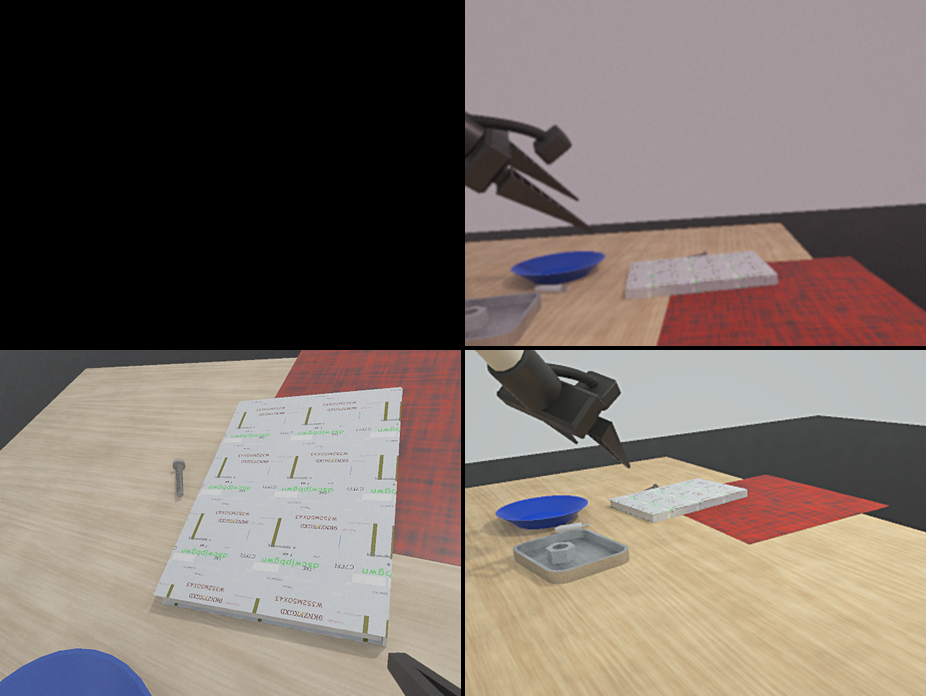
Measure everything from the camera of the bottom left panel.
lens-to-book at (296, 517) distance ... 0.227 meters
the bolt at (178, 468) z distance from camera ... 0.304 meters
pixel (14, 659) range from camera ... 0.243 meters
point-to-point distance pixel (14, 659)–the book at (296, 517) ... 0.217 meters
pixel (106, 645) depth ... 0.228 meters
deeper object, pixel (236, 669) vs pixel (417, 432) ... Pixel (417, 432)
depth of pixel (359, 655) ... 0.180 meters
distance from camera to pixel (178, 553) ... 0.239 meters
